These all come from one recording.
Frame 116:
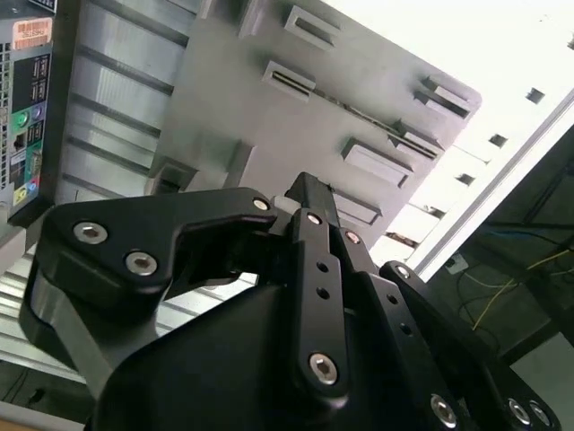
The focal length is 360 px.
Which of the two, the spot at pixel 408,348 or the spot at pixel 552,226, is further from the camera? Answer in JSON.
{"result": "spot at pixel 552,226"}
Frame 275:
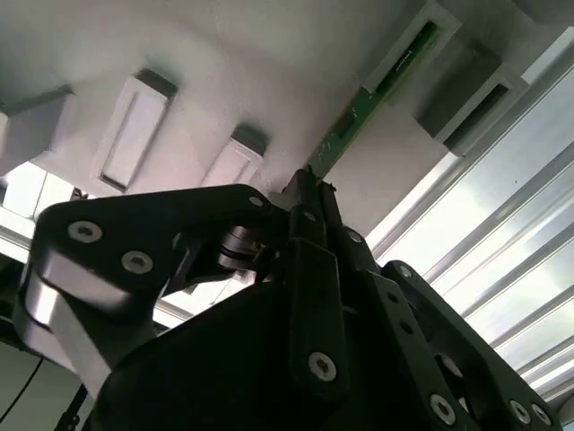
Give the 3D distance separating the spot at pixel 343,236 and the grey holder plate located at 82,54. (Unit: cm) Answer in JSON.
{"result_cm": 13.4}
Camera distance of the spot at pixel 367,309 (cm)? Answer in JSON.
{"result_cm": 9.3}
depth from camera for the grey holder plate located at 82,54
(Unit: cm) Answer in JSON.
{"result_cm": 15.0}
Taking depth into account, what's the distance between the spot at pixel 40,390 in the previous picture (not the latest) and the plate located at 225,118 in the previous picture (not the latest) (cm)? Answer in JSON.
{"result_cm": 249.5}
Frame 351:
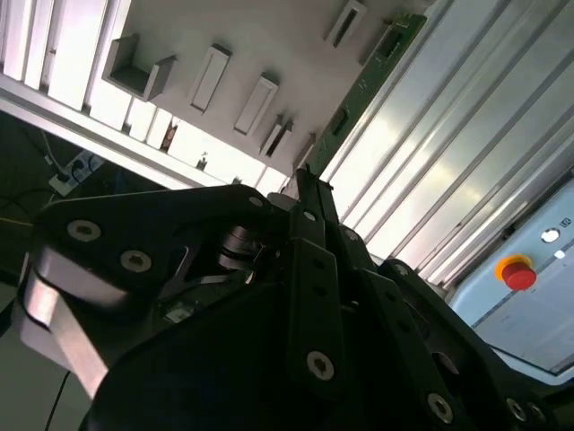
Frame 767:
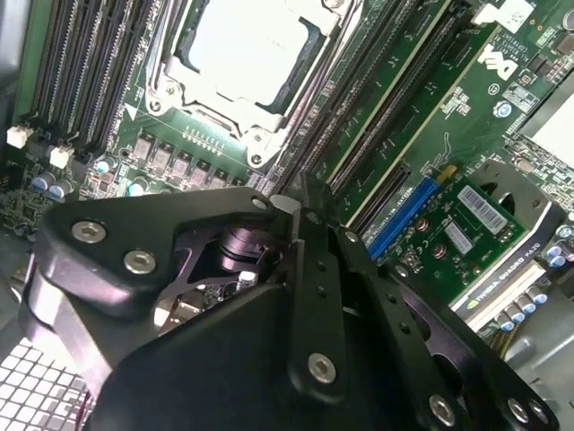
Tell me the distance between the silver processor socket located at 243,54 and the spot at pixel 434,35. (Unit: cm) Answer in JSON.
{"result_cm": 8.4}
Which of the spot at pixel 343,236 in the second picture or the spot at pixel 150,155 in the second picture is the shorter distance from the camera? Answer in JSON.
{"result": "spot at pixel 343,236 in the second picture"}
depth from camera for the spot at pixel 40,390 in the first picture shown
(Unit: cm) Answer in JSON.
{"result_cm": 204.5}
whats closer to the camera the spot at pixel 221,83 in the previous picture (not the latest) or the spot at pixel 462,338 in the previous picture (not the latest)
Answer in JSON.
{"result": "spot at pixel 462,338 in the previous picture (not the latest)"}
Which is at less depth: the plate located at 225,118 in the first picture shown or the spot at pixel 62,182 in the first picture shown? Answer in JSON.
{"result": "plate located at 225,118 in the first picture shown"}
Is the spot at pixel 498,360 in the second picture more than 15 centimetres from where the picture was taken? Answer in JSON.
{"result": false}
